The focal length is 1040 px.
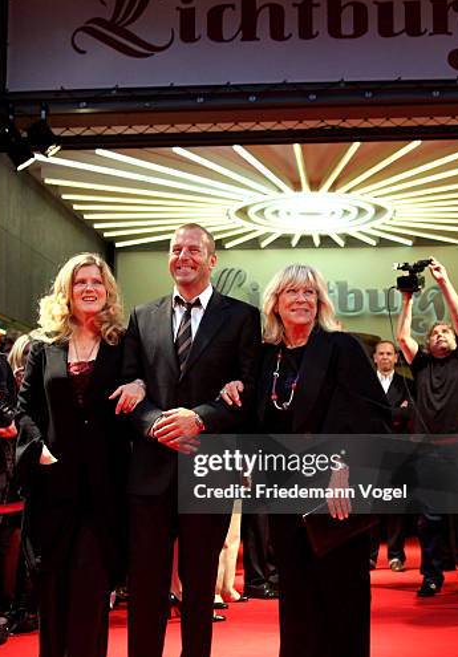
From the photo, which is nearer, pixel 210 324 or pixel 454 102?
pixel 210 324

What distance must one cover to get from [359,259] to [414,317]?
1137mm

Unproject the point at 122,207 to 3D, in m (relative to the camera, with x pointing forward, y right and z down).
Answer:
(11.77, -1.20, -1.36)

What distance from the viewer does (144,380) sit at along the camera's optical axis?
11.4ft

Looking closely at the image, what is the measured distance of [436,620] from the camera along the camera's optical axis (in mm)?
5389

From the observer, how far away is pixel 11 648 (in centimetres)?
472

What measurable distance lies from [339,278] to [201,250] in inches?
430

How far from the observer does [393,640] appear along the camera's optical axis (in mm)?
4803

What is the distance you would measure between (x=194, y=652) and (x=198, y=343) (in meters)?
0.99

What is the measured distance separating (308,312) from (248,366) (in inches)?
10.5

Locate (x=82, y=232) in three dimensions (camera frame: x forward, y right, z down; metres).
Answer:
(13.18, -1.84, -1.21)

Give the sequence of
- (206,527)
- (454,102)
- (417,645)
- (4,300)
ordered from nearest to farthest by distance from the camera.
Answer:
1. (206,527)
2. (417,645)
3. (454,102)
4. (4,300)

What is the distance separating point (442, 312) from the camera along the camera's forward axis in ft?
45.8

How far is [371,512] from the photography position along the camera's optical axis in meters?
3.27

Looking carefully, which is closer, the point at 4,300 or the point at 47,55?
the point at 47,55

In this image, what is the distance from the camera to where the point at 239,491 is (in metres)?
3.44

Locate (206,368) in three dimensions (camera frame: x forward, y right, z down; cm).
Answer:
(342, -7, 13)

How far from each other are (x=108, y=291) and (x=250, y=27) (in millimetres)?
5131

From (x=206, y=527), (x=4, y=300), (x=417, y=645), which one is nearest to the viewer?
(x=206, y=527)

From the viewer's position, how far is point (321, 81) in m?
8.03

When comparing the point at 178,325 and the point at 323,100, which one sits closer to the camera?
the point at 178,325

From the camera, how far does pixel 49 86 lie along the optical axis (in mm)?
8260

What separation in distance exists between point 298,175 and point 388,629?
19.0 ft
